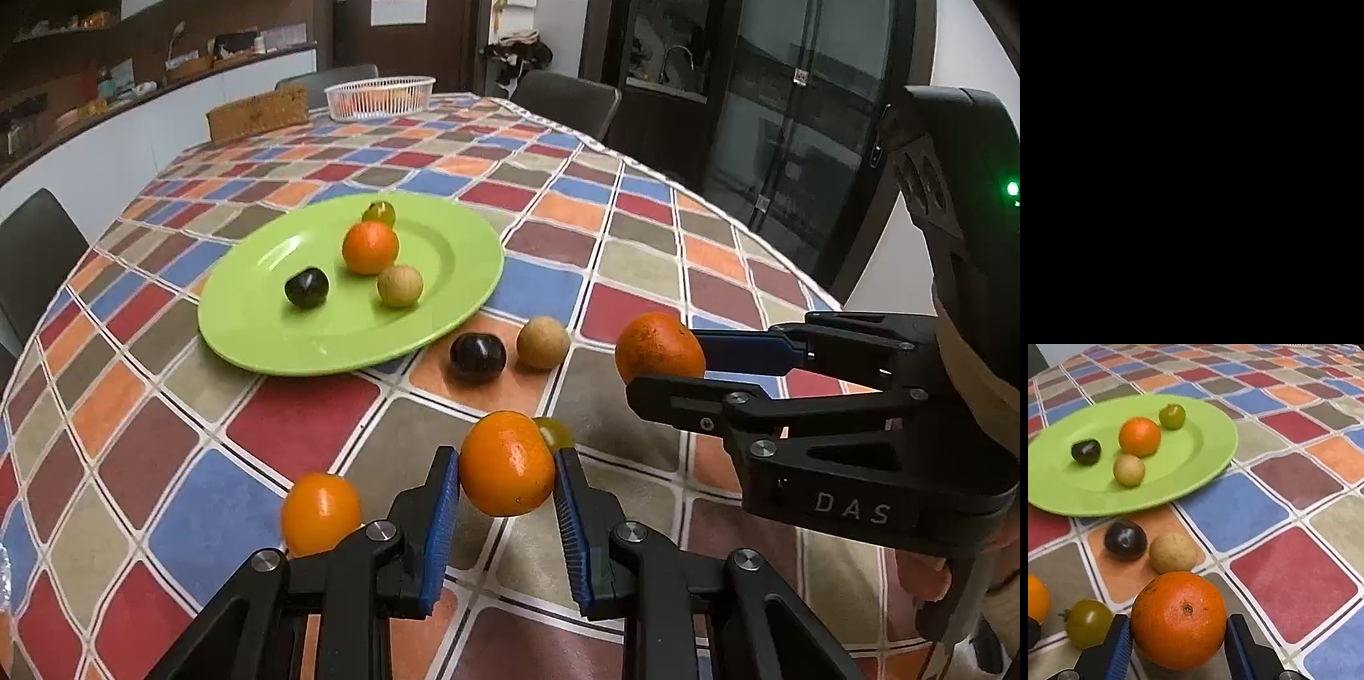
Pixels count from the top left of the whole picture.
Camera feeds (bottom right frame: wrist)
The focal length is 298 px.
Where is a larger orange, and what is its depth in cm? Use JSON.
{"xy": [1178, 620], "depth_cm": 10.7}
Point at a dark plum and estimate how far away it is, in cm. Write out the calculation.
Position in the image: (1126, 539)
Opposite edges: (1126, 520), (1126, 562)
Size in the image = 562 - 520 = 42 px
Physical size ~ 2.8 cm
Depth = focal length * physical size / size in the image = 298 * 2.8 / 42 = 19.9 cm
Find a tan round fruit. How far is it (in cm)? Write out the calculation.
Position in the image: (1172, 552)
Opposite edges: (1149, 554), (1197, 549)
Size in the image = sqrt((1197 - 1149)**2 + (554 - 549)**2) = 48 px
Physical size ~ 2.9 cm
Depth = focal length * physical size / size in the image = 298 * 2.9 / 48 = 18.0 cm
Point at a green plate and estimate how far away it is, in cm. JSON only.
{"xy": [1198, 465], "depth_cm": 24.0}
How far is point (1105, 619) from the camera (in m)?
0.15
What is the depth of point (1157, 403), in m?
0.33
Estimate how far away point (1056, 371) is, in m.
0.60
